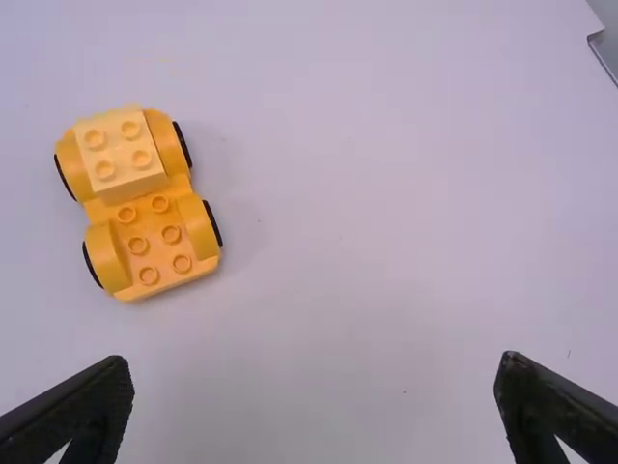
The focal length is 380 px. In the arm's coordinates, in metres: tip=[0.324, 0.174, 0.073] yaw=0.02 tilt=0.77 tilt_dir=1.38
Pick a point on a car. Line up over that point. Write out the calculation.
Car: pixel (153, 241)
Going straight down, the gripper lands at: (270, 364)
Gap right in the picture ≈ -0.060 m
Gap up in the picture ≈ 0.057 m
Picture right, in the arm's axes = (cos(yaw), sin(yaw)) = (cos(0.02), sin(0.02)) = (1.000, 0.020)
Picture up, in the arm's axes = (-sin(yaw), cos(yaw)) = (-0.020, 1.000)
Move = gap right * picture right + gap up * picture up = -0.060 * (1.000, 0.020) + 0.057 * (-0.020, 1.000) = (-0.061, 0.056) m
Target = tip + move = (0.324, 0.174) + (-0.061, 0.056) = (0.263, 0.230) m
Length of the move = sqrt((-0.061)^2 + 0.056^2) = 0.083 m
Already lined up (within 0.02 m)? 0.083 >= 0.02, so no
